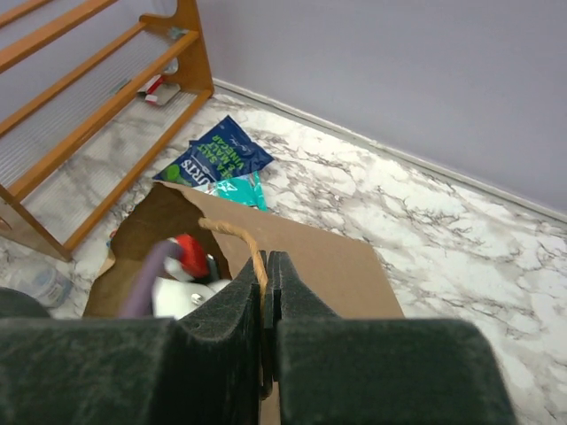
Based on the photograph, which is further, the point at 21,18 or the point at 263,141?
the point at 263,141

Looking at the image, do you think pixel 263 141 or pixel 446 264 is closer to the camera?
pixel 446 264

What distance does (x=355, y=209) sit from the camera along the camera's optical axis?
611mm

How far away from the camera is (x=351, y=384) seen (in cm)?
3.0

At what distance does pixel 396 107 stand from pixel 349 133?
116 millimetres

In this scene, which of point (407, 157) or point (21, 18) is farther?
point (407, 157)

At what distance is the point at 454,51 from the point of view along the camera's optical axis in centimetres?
52.7

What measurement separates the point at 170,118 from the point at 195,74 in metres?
0.11

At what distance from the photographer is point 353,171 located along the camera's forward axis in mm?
668

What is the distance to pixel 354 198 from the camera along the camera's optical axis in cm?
62.5

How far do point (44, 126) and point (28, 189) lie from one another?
143 millimetres

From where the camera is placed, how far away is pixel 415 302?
0.50 metres

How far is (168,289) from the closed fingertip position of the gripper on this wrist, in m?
0.06

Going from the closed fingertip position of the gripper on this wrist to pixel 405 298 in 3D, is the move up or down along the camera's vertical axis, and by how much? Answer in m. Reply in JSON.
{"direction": "down", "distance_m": 0.105}

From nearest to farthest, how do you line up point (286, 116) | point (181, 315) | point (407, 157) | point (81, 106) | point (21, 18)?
point (181, 315)
point (21, 18)
point (81, 106)
point (407, 157)
point (286, 116)

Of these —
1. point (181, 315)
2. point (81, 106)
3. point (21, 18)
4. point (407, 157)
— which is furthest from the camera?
point (407, 157)

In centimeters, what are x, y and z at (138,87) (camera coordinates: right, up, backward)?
(-25.5, 22.1, -60.4)

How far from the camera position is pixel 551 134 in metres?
0.53

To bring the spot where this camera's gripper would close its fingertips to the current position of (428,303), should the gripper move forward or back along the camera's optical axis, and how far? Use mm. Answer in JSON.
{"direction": "forward", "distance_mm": 353}

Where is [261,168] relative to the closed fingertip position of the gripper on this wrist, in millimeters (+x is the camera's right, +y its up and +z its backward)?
(-36, 102, -492)

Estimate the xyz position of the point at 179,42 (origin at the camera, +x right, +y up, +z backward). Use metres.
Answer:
(-0.207, 0.335, -0.677)

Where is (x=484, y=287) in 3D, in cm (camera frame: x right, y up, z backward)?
(29.7, -10.9, -51.5)

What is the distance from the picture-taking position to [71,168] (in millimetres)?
691

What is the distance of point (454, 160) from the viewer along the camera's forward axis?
653mm

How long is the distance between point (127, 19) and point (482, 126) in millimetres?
787

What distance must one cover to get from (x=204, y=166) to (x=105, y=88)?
238 mm

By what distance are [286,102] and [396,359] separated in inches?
31.97
